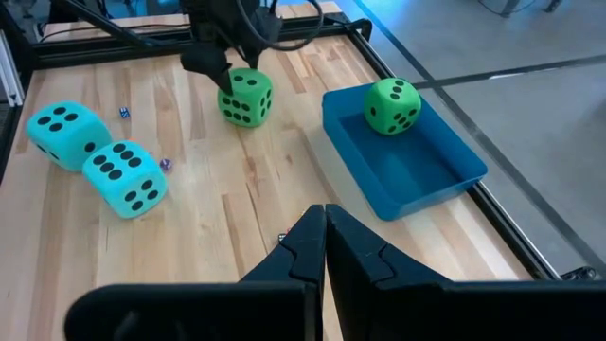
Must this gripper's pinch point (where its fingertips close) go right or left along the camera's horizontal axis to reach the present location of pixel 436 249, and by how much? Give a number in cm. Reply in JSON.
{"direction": "right", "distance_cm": 19.5}

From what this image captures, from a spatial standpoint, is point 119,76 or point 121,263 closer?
point 121,263

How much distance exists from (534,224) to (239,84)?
1.65 meters

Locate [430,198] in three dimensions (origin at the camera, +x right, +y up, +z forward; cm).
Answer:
(19.6, -4.5, 46.5)

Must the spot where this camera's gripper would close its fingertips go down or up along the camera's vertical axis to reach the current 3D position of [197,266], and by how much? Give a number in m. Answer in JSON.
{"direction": "down", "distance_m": 0.116}

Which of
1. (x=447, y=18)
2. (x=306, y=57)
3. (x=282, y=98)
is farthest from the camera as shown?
(x=447, y=18)

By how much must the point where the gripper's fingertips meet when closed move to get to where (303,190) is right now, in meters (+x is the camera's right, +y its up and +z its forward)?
(-0.007, -0.018, 0.402)

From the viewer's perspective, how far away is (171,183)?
49.9 centimetres

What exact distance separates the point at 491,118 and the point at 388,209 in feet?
6.29

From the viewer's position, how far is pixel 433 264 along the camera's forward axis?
0.45 m

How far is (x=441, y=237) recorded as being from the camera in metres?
0.48

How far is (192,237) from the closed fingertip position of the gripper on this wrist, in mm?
386

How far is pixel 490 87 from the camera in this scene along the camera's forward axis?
218.1 cm

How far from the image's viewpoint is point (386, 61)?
2297 mm

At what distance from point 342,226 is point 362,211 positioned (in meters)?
0.42

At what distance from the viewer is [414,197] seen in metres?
0.51

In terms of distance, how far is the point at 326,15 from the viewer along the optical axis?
846 millimetres

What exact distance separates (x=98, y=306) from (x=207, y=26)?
508 mm

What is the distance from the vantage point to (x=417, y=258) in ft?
1.49

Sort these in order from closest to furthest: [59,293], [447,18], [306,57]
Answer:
[59,293] → [306,57] → [447,18]

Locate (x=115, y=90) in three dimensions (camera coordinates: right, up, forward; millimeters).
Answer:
(-378, 159, 624)

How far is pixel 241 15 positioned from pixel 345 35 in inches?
18.20

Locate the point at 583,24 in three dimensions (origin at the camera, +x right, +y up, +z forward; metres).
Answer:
(2.637, 1.344, 2.850)

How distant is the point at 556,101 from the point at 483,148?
0.85 m

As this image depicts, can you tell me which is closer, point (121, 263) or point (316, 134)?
point (121, 263)

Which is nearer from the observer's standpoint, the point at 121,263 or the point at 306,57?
the point at 121,263

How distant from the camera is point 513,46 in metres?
2.54
